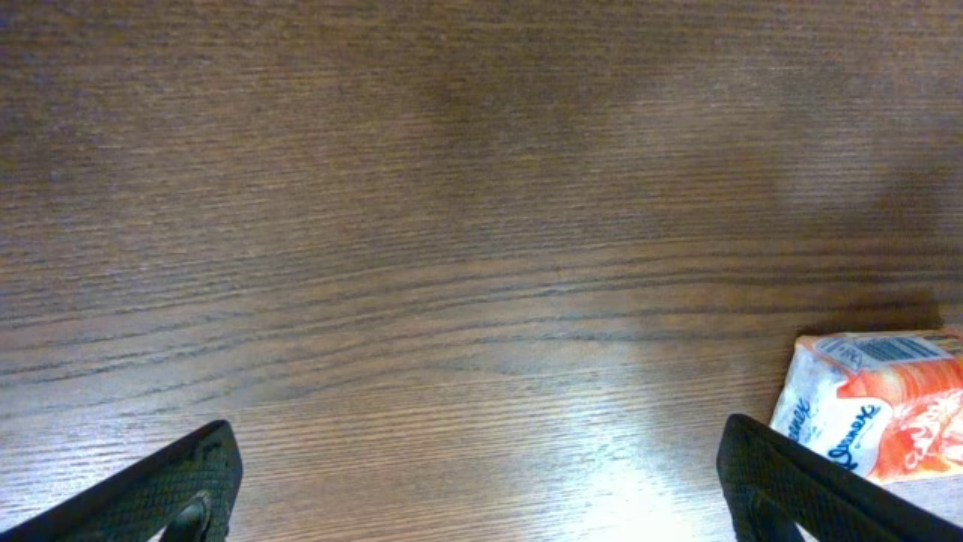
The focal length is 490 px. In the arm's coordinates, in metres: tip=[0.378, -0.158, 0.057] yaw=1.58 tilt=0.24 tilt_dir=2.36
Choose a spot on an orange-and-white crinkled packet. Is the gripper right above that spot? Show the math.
Orange-and-white crinkled packet: at (870, 399)
Going straight down, the gripper lands at: (445, 320)
Gap right in the image ≈ 0.144 m
Gap up in the image ≈ -0.028 m
Image right, in the arm's axes = (cos(yaw), sin(yaw)) = (cos(1.58), sin(1.58)) = (-0.009, 1.000)
Image up, in the arm's axes = (-sin(yaw), cos(yaw)) = (-1.000, -0.009)
Move = gap right · image right + gap up · image up = 0.144 · (-0.009, 1.000) + (-0.028) · (-1.000, -0.009) = (0.027, 0.144) m
Target = tip + move = (0.378, -0.158) + (0.027, 0.144) = (0.405, -0.014) m
Length of the move = √(0.027² + 0.144²) = 0.147 m
Lined up (within 0.02 m)? 0.147 ≥ 0.02, so no
